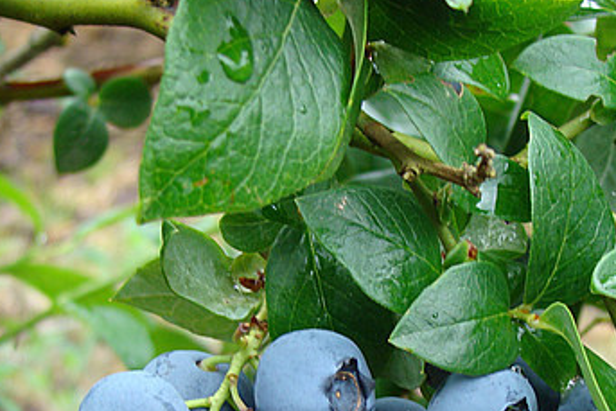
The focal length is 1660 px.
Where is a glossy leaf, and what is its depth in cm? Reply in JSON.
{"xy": [563, 219], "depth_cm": 22.2}
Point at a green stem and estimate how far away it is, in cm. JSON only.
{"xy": [63, 8], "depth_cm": 23.8}
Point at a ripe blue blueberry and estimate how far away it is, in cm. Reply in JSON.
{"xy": [313, 392], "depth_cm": 21.2}
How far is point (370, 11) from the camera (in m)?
0.22
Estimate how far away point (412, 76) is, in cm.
22.6
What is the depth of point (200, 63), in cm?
19.5
